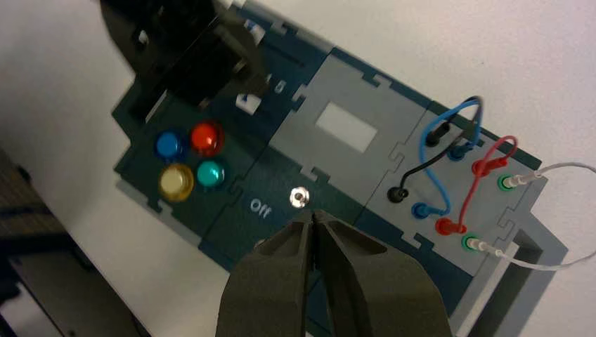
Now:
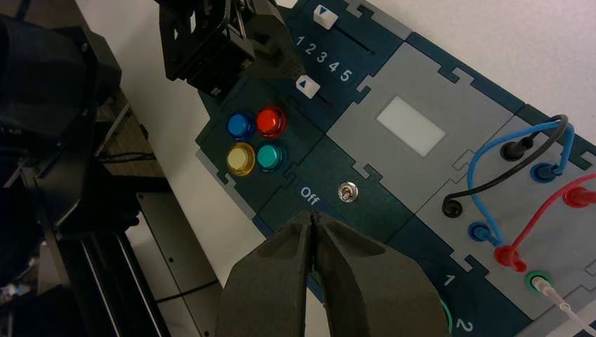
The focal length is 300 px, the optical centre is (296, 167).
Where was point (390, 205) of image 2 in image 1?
[341, 202]
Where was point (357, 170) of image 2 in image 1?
[305, 175]
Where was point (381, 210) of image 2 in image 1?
[335, 209]
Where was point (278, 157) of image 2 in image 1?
[220, 174]
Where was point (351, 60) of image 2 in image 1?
[283, 72]
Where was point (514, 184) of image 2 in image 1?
[438, 165]
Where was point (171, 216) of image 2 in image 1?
[65, 278]
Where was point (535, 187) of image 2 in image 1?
[453, 165]
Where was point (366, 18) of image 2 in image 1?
[291, 35]
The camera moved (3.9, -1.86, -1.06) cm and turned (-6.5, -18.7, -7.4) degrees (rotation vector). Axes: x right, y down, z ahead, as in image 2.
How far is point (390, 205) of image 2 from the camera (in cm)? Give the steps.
In image 1: (341, 202)
Lens distortion: small
Corrected for the turn = (341, 202) rotated by (6.5, 18.7, 7.4) degrees = (446, 182)
Shift in x = 446 - 390 = 56 px
Pixels from centre = 446 - 296 = 150 px
Depth = (focal length * move right - pixels from centre * move ahead) / shift = (300 * 3.9 - 150 * (-1.06)) / 56 = (1170 - (-159)) / 56 = 1329 / 56 = 23.7 cm
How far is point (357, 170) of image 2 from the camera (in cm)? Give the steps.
In image 1: (305, 175)
Lens distortion: small
Corrected for the turn = (305, 175) rotated by (6.5, 18.7, 7.4) degrees = (409, 148)
Shift in x = 409 - 357 = 52 px
Pixels from centre = 409 - 296 = 113 px
Depth = (focal length * move right - pixels from centre * move ahead) / shift = (300 * 3.9 - 113 * (-1.06)) / 52 = (1170 - (-119.78)) / 52 = 1289.78 / 52 = 24.8 cm
